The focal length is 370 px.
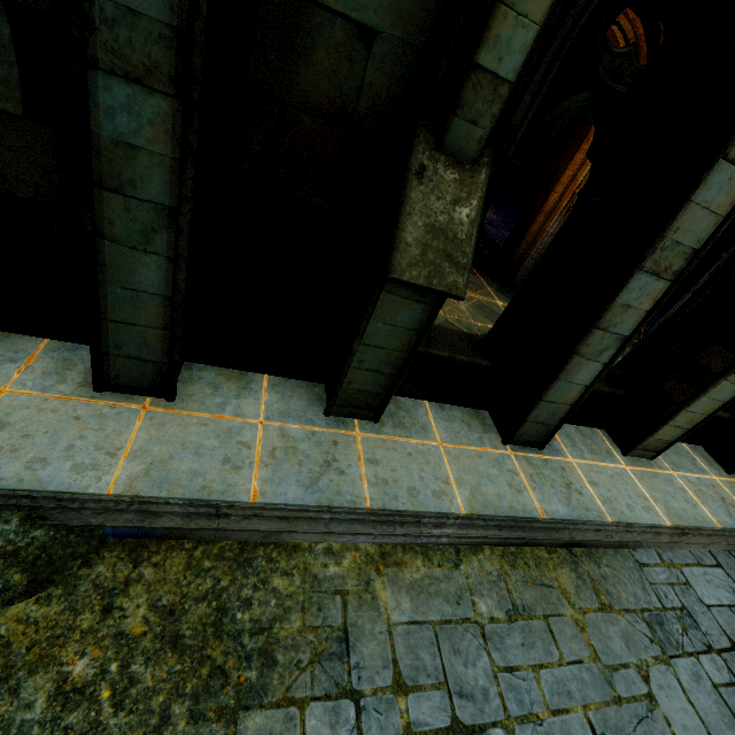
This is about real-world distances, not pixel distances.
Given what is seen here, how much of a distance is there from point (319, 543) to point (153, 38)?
13.2 feet

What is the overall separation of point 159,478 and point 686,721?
539cm

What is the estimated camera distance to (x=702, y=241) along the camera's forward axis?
3781 millimetres

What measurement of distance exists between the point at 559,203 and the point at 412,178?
600cm

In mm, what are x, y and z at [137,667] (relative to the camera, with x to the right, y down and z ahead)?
(-1558, 2032, 2486)

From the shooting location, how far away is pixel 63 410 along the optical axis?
3330 millimetres

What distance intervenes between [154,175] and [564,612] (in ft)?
18.1

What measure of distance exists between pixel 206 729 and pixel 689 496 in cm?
699

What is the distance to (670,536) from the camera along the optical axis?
5.21 m

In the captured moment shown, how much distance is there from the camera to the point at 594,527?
186 inches

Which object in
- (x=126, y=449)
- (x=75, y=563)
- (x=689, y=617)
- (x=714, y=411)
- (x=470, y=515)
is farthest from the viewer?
(x=714, y=411)

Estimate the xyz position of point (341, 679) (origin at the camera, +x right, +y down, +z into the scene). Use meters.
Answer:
(-0.20, 2.40, 2.83)

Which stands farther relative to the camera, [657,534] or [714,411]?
[714,411]

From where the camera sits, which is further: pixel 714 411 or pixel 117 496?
pixel 714 411

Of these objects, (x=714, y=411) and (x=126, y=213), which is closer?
(x=126, y=213)

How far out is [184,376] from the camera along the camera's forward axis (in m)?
4.10

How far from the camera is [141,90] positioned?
2391 millimetres

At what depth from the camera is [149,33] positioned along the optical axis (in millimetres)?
2248

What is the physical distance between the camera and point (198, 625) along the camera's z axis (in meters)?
2.76

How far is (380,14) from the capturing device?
8.75ft

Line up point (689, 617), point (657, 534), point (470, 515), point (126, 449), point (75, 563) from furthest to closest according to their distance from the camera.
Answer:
1. point (657, 534)
2. point (689, 617)
3. point (470, 515)
4. point (126, 449)
5. point (75, 563)

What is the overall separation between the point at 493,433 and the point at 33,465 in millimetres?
5018

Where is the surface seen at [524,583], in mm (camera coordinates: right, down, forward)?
(1692, 2337, 3967)
